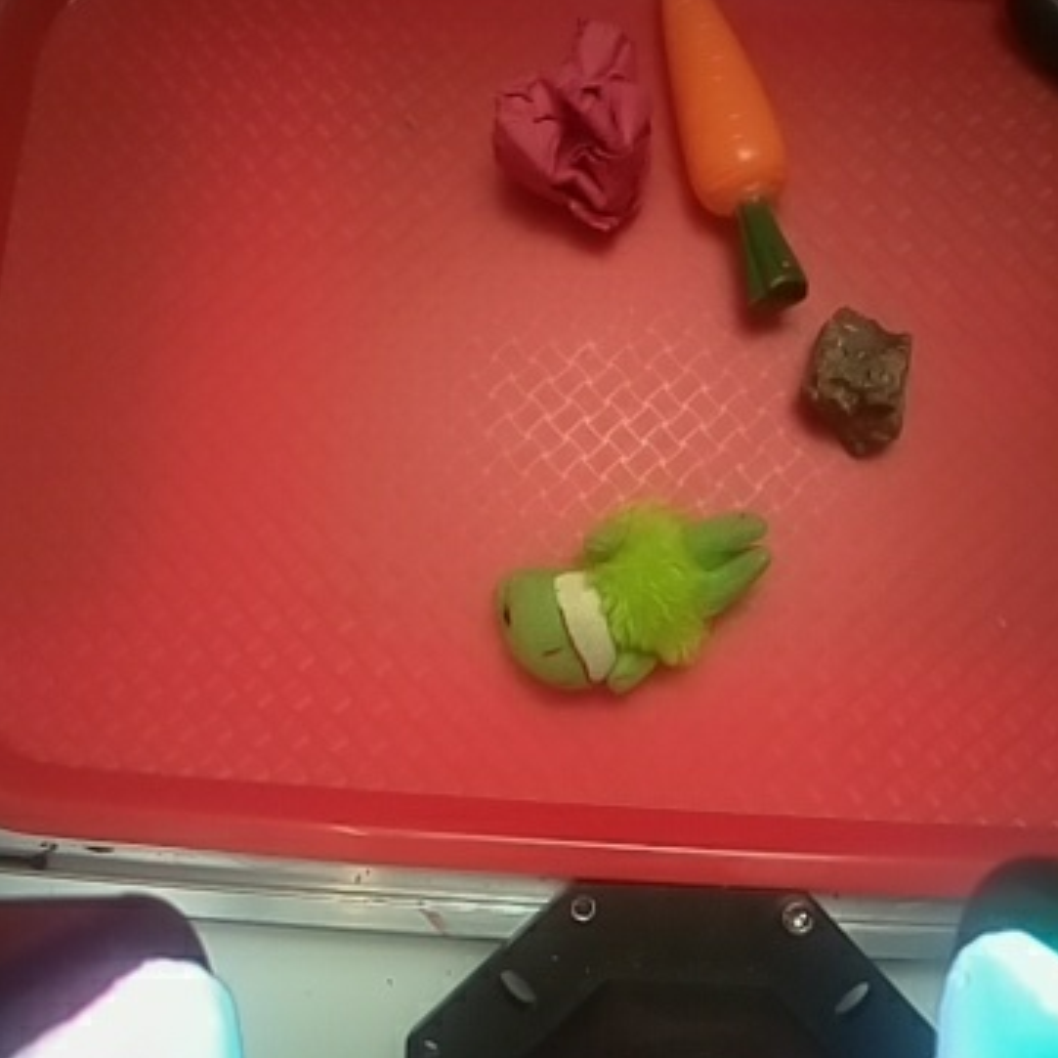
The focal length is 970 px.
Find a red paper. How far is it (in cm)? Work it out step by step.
Location: (575, 133)
Edge pixels: (562, 210), (586, 21)
Apparent size = √((586 - 562)² + (210 - 21)²) = 191 px
Real size ≈ 5.2 cm
Distance = focal length × real size / apparent size = 970 × 5.2 / 191 = 26.4 cm
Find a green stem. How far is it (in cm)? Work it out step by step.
Location: (766, 256)
Edge pixels: (759, 204), (779, 305)
Apparent size = √((779 - 759)² + (305 - 204)²) = 103 px
Real size ≈ 3.1 cm
Distance = focal length × real size / apparent size = 970 × 3.1 / 103 = 29.2 cm
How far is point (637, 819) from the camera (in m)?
0.280
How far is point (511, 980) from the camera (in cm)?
25.5
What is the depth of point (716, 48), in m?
0.287
